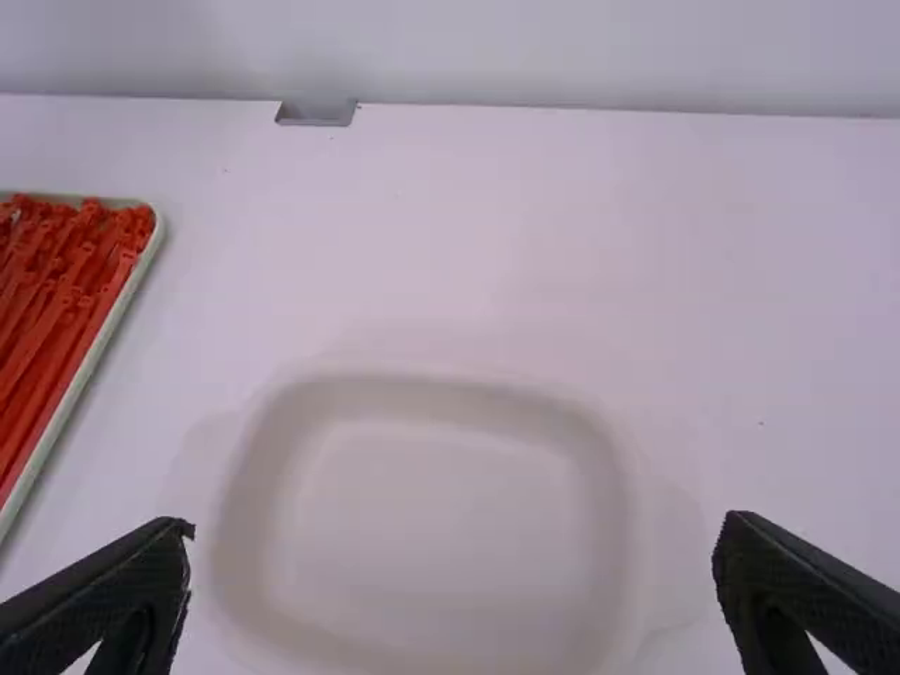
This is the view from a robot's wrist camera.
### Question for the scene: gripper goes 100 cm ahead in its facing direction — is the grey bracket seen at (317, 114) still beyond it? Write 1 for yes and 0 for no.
0

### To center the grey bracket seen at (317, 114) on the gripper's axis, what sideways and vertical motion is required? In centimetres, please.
The gripper should go 11.6 cm to the left and 4.5 cm up.

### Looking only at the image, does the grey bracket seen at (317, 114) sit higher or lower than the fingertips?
The grey bracket seen at (317, 114) is higher in the image.

